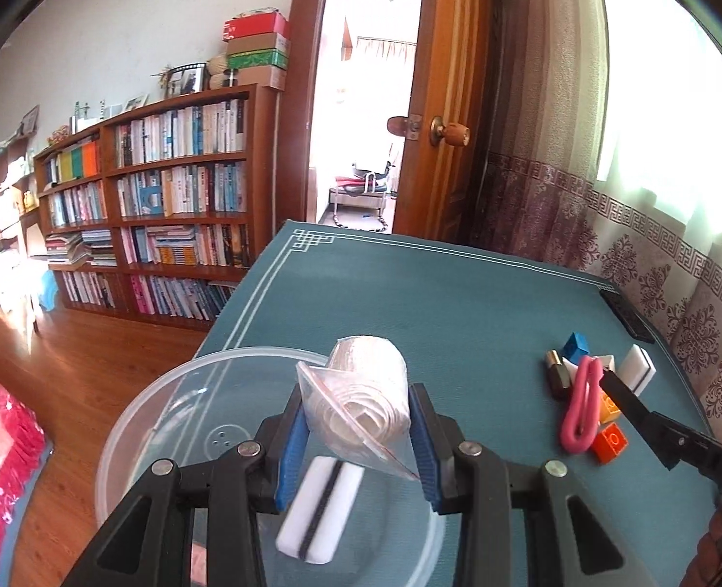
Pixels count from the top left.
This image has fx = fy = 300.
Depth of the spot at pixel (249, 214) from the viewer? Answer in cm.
102.2 centimetres.

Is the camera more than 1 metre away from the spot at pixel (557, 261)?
No.

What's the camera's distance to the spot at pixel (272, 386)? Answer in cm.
22.3 centimetres.

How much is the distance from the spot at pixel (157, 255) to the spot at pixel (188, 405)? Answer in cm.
132.5 centimetres.

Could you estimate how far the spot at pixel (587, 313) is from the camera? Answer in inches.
16.0 inches.

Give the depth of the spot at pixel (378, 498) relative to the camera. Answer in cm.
16.3 centimetres.

